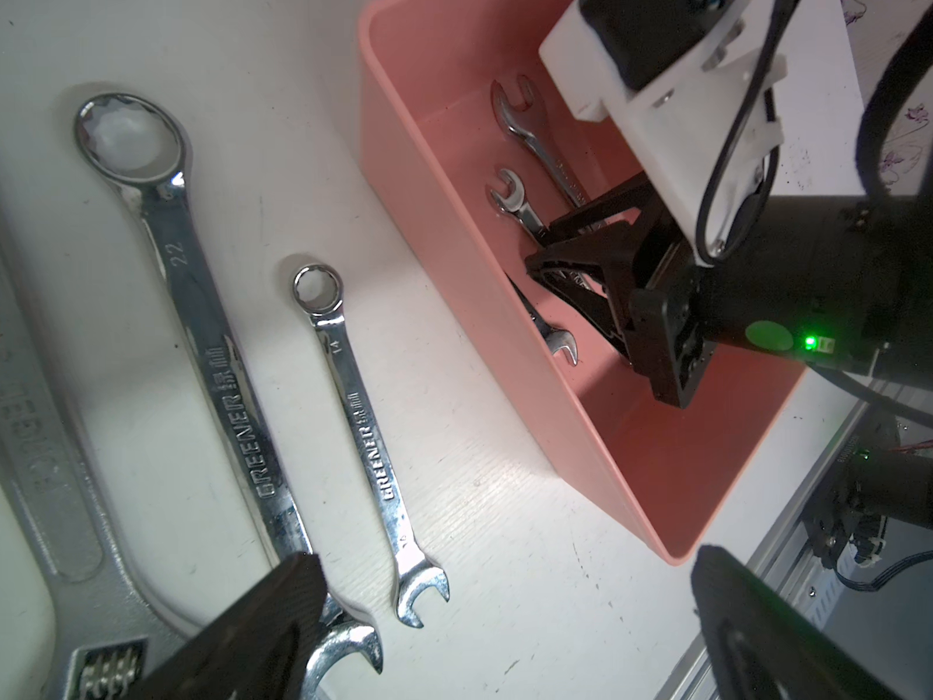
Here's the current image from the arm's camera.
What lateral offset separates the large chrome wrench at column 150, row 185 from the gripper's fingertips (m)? left: 0.139 m
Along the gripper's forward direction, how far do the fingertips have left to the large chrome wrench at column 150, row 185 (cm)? 9.8 cm
